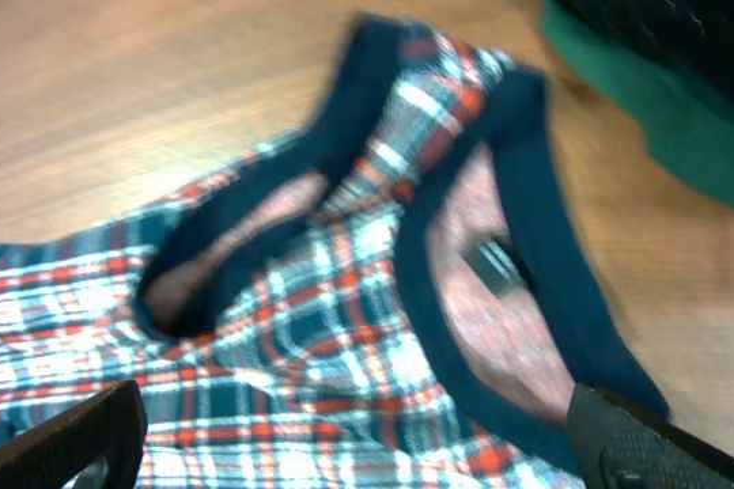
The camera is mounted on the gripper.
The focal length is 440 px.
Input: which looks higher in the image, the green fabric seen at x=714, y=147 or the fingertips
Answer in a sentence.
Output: The green fabric seen at x=714, y=147 is higher in the image.
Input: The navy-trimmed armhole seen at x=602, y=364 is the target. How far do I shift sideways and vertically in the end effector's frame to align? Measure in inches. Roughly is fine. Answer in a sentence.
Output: The in-plane displacement from the gripper axis to the navy-trimmed armhole seen at x=602, y=364 amounts to 4 inches to the right and 2 inches down.
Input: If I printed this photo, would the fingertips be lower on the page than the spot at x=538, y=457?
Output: No.
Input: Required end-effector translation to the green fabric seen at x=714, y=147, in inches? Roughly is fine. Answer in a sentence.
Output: In gripper coordinates, the offset from the fingertips to the green fabric is 5 inches to the right, 1 inch up and 4 inches forward.
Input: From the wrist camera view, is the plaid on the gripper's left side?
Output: Yes
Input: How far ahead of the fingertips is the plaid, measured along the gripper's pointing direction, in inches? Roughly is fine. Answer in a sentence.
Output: Only counting the approach direction, the plaid is forward of the fingertip plane by 4 inches.
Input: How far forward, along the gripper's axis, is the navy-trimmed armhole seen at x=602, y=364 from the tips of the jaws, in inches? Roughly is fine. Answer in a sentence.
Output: Counting only the direction the gripper points, the navy-trimmed armhole seen at x=602, y=364 is ahead of the jaw tips by 3 inches.
